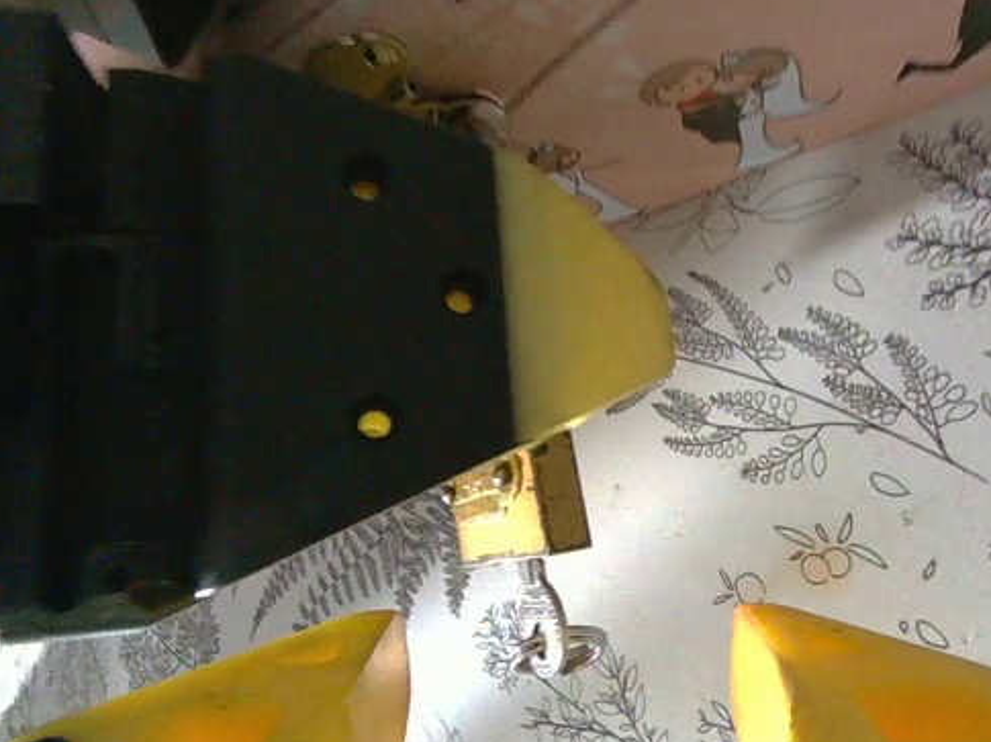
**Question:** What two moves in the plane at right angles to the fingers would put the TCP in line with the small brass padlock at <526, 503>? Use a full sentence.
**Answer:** Getting the TCP in line with the small brass padlock at <526, 503> takes 0.2in left and 0.1in up.

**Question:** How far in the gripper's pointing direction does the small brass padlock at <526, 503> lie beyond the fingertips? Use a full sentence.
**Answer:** In the gripper's forward direction, the gap from the tips to the small brass padlock at <526, 503> measures 0.9in.

